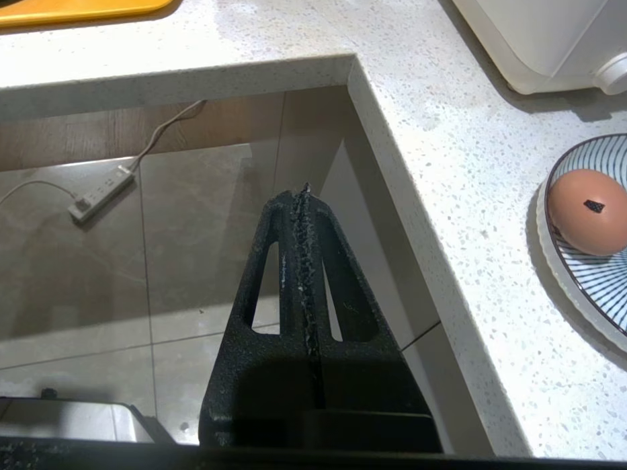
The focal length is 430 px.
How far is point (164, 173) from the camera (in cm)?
135.9
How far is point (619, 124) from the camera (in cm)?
34.1
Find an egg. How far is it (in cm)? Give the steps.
Pixel: (591, 206)
Edge pixels: (568, 241), (616, 182)
Size in the image = √((616 - 568)² + (241 - 182)²) = 76 px
True size ≈ 4.6 cm
Distance from the camera = focal length · true size / size in the image = 430 · 4.6 / 76 = 26.0 cm
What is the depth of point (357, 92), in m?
0.383
